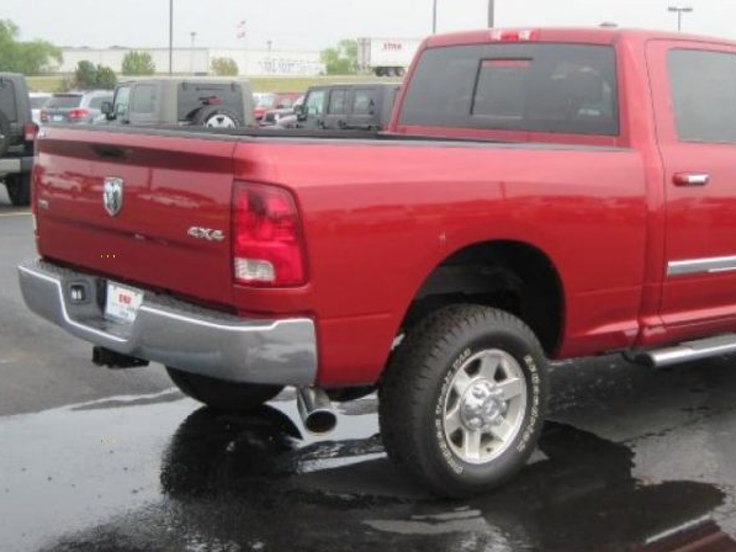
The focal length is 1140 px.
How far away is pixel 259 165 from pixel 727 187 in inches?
105

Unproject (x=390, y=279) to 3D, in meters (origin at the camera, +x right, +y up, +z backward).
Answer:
(0.09, -0.01, -4.45)

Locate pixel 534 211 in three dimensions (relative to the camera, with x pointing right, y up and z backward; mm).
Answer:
(710, 276, -4851)

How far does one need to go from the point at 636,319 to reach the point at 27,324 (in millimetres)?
4783

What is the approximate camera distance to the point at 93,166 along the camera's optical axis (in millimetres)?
5003

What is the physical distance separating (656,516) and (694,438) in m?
1.20

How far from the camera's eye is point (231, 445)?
5568 millimetres

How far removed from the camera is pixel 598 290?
17.0 ft

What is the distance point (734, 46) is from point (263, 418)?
127 inches

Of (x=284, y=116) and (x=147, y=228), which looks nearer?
(x=147, y=228)

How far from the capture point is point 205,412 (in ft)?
20.1

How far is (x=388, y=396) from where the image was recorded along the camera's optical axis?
15.3 ft

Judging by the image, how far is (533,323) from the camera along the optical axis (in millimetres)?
5305

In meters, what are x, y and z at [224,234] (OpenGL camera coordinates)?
(-0.52, 0.15, -4.24)

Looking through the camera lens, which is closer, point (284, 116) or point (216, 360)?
point (216, 360)

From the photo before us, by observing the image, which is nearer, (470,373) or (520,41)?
(470,373)

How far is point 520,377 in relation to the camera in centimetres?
494

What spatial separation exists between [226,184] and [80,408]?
8.16 ft

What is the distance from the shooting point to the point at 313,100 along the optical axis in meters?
25.9

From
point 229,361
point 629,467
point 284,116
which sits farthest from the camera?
point 284,116

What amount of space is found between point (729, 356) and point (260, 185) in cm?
449

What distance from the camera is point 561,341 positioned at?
17.0 feet

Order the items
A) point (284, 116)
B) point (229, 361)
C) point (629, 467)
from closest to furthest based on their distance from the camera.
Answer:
1. point (229, 361)
2. point (629, 467)
3. point (284, 116)
